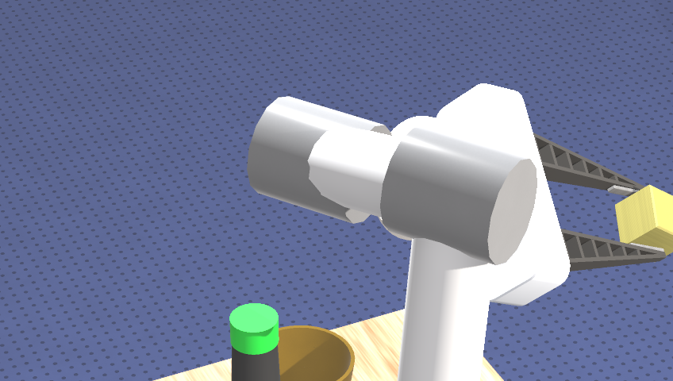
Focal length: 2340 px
Query: how far away is the block @ (647,218) from the camera in this shot
In centimeters, please.
Result: Around 142 cm.
Query: Say whether point (457,202) is located less than 64 cm from the camera that shot this.
Result: no
Query: Point (563,88) further away than point (500,207)?
Result: yes
Query: Estimate how far from the lens point (521,188) is. In centimeters, please.
Result: It's roughly 114 cm from the lens.
Query: How far is point (344,352) from me, looking through this camera in centimeters?
Result: Maybe 177 cm.
Query: what is distance between point (457,202) and the block @ (647,218)
In centimeters, please.
Result: The distance is about 33 cm.
